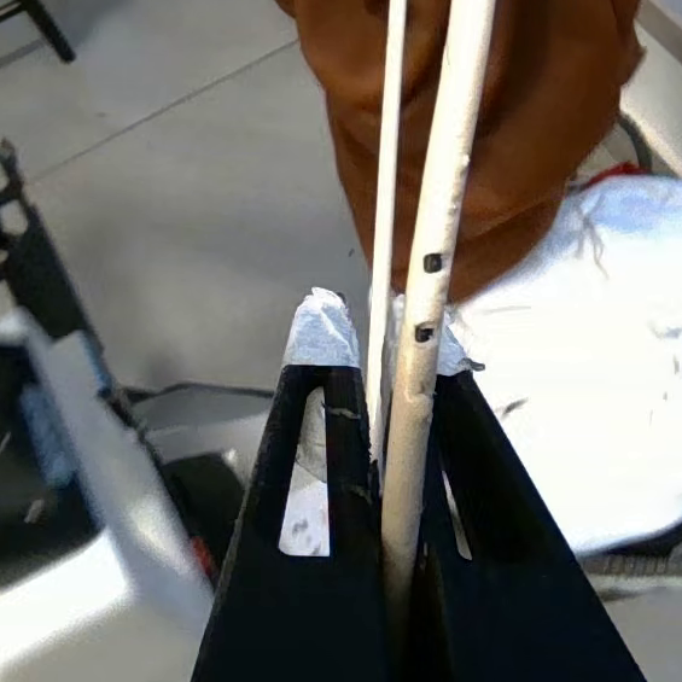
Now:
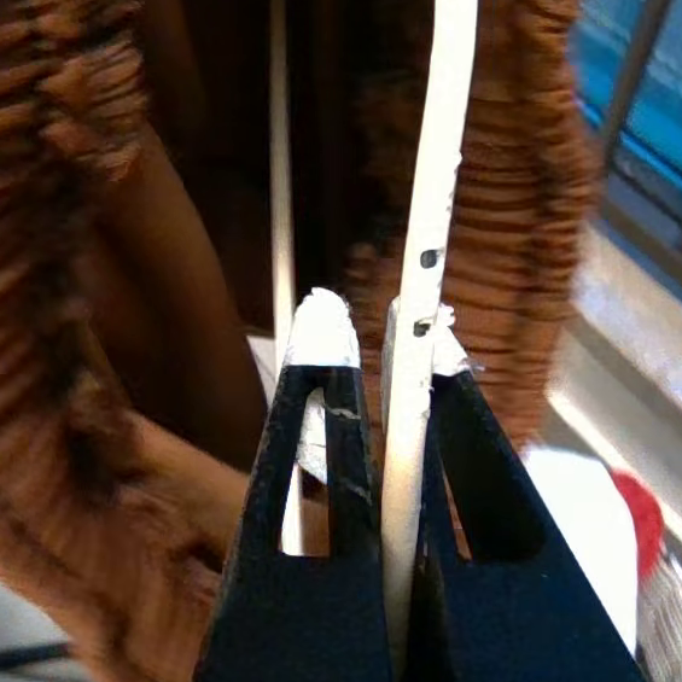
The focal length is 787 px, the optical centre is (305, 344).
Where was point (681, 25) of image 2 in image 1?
out of view
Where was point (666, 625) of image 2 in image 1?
out of view
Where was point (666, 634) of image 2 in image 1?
out of view
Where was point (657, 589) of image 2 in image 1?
out of view
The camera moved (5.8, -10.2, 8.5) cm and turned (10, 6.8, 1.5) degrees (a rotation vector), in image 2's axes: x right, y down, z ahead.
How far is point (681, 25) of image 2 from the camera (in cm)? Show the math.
In image 1: out of view, so can't triangulate
Estimated depth ≈ 68.2 cm
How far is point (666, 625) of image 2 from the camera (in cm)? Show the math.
In image 1: out of view, so can't triangulate
Estimated depth ≈ 60.1 cm
